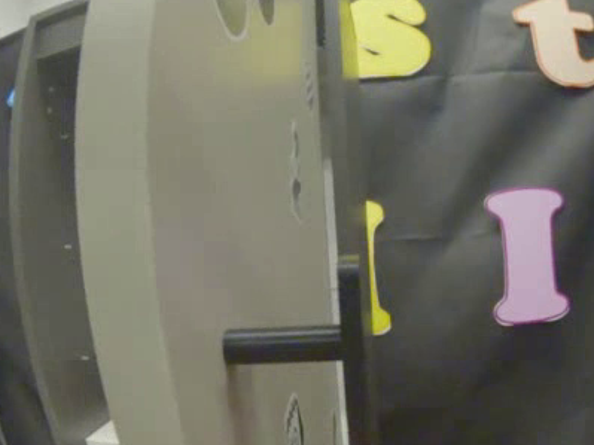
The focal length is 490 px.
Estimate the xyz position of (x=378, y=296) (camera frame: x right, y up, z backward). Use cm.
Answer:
(17.1, -17.7, -99.9)

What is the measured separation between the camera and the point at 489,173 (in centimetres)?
95.5

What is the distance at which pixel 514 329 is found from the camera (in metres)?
0.92

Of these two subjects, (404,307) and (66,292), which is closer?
(66,292)

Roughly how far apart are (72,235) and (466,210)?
2.422ft

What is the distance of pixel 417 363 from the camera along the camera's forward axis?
0.96 m

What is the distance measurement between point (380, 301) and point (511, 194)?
0.38 metres

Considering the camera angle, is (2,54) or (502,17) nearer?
(502,17)

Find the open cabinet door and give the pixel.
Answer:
[206,258]

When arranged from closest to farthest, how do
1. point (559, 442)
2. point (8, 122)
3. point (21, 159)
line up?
point (21, 159), point (559, 442), point (8, 122)

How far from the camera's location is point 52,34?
525 mm

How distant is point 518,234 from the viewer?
926 millimetres

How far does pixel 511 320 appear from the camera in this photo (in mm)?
916

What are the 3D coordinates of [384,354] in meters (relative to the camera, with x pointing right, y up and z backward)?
(0.184, -0.319, -0.984)

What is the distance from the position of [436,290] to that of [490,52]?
2.045 feet

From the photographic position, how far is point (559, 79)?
926 millimetres

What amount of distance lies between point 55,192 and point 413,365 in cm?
78.6

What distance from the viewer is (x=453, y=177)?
977 millimetres
